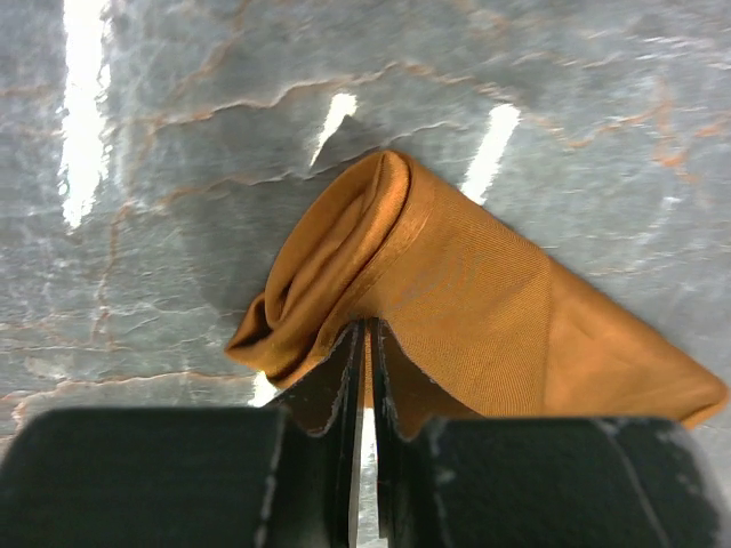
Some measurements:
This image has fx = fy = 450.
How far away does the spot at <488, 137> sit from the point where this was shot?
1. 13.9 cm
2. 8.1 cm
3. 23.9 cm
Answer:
1.
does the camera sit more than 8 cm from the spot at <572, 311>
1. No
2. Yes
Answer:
2.
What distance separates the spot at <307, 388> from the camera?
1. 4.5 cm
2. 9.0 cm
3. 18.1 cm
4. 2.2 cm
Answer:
2.
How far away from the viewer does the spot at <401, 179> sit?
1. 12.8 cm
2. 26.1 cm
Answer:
1.
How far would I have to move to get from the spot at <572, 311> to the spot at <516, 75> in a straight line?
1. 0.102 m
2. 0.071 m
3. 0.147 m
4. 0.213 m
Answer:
1.
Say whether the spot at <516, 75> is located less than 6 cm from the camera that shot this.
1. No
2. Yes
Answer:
1.
